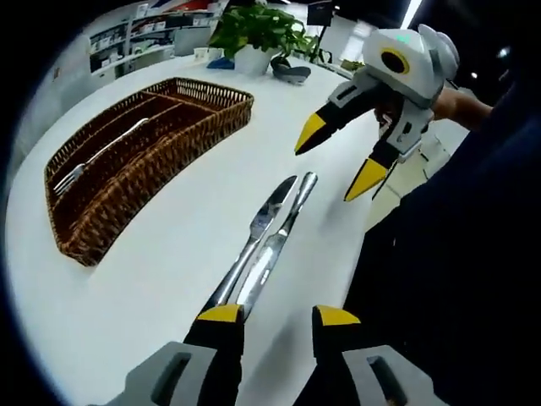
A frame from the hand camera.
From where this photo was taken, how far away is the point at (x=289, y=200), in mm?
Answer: 220
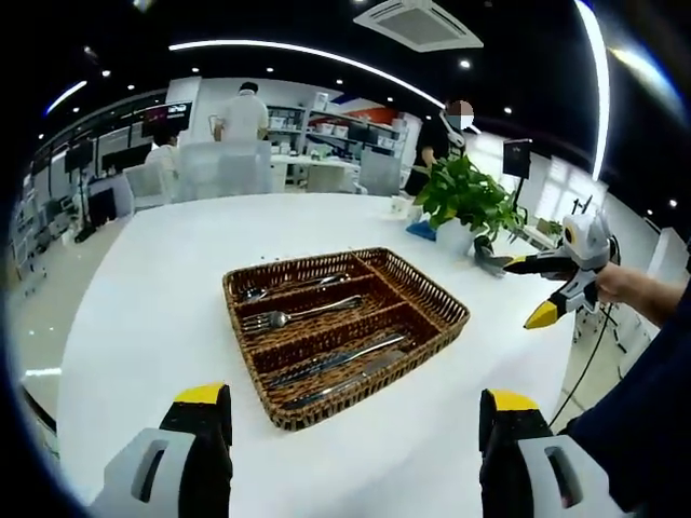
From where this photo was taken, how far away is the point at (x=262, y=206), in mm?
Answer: 757
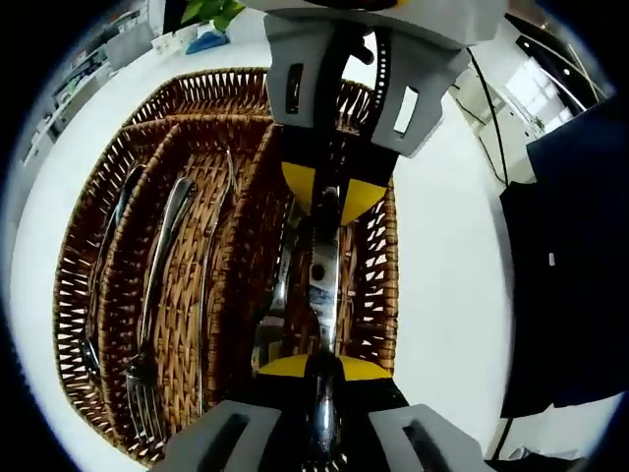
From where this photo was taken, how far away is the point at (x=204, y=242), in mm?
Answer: 126
